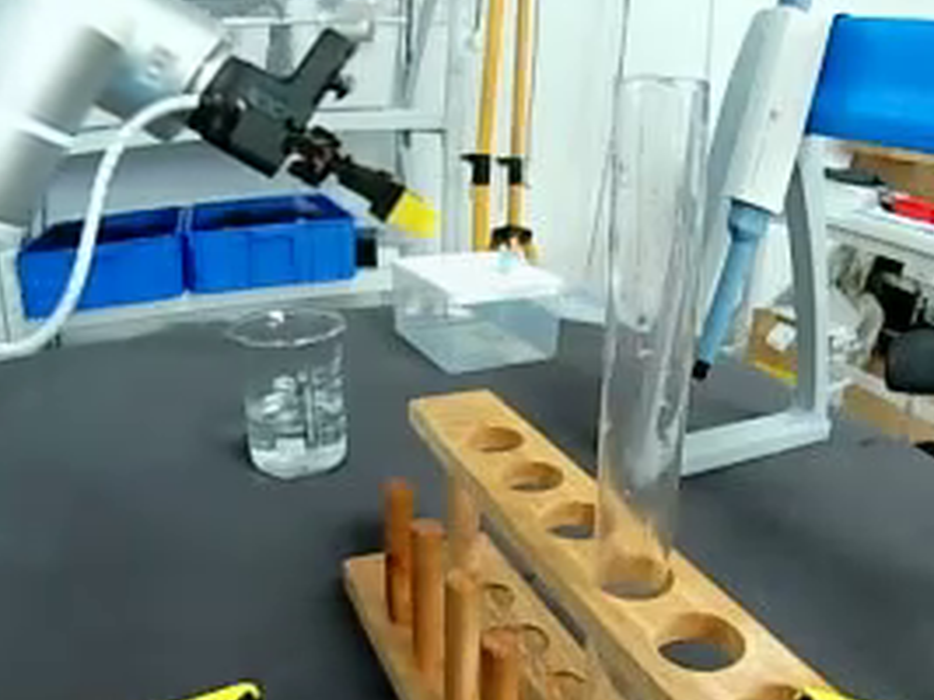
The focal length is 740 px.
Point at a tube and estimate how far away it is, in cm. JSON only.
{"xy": [662, 110], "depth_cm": 14.0}
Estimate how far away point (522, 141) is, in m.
2.00
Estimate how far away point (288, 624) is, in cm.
29.2
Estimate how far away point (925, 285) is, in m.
2.91
